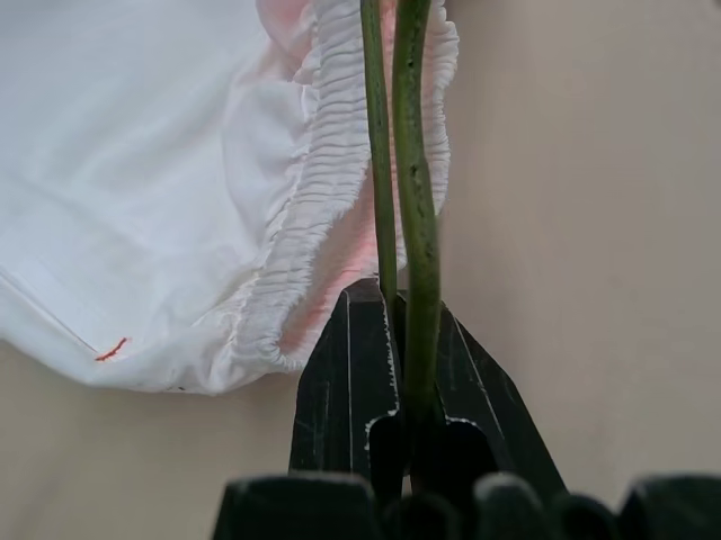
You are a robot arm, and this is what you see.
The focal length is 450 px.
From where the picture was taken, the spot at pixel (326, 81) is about 11.3 cm away.
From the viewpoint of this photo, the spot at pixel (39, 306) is 16.2 cm away.
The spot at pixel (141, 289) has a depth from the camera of 16.9 cm.
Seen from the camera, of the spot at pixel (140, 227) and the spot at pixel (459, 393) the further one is the spot at pixel (140, 227).
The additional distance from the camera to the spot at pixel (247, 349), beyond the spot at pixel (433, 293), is 4.6 cm.
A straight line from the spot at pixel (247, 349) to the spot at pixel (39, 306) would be 10.5 cm long.
